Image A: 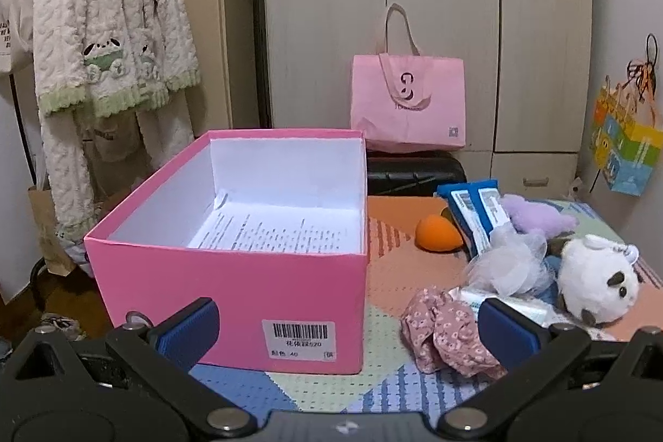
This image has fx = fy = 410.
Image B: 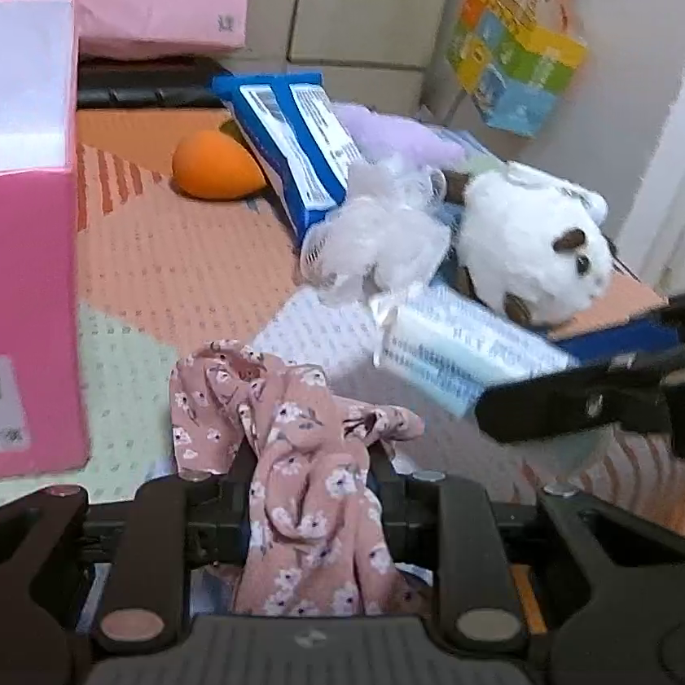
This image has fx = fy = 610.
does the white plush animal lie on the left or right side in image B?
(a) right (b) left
(a) right
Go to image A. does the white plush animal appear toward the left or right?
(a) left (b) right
(b) right
